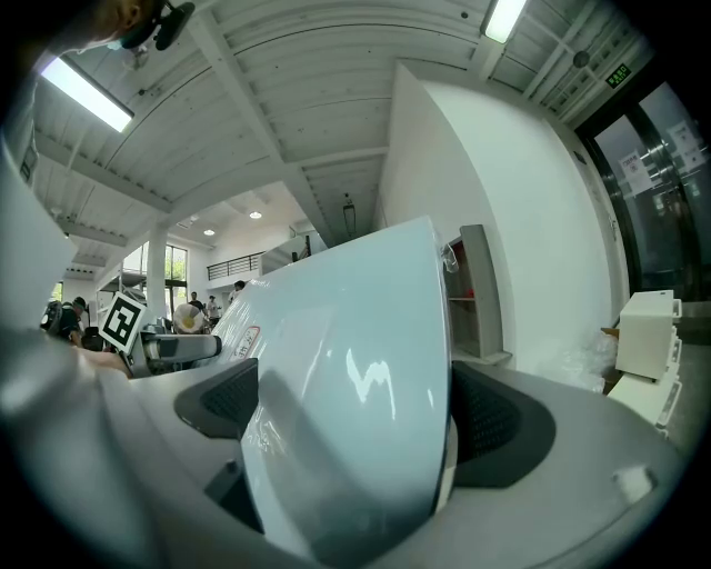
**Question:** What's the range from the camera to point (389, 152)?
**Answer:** 168.5 centimetres.

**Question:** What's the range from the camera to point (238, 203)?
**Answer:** 545.3 centimetres.

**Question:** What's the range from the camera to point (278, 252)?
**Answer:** 438.5 centimetres.

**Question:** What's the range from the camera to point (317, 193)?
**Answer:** 262.3 centimetres.

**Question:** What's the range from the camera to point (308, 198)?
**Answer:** 239.5 centimetres.

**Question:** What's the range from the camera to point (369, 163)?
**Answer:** 209.5 centimetres.

